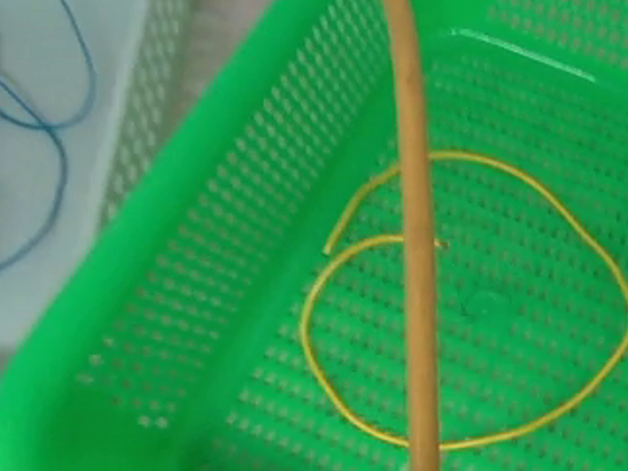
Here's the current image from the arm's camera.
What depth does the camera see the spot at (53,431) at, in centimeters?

Estimated at 26.5 centimeters.

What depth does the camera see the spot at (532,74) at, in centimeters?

Estimated at 41.7 centimeters.

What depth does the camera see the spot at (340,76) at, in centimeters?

Estimated at 37.2 centimeters.

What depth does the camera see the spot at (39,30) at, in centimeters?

Estimated at 45.8 centimeters.

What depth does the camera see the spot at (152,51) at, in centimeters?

Estimated at 37.8 centimeters.

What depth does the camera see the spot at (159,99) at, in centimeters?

Estimated at 39.6 centimeters.

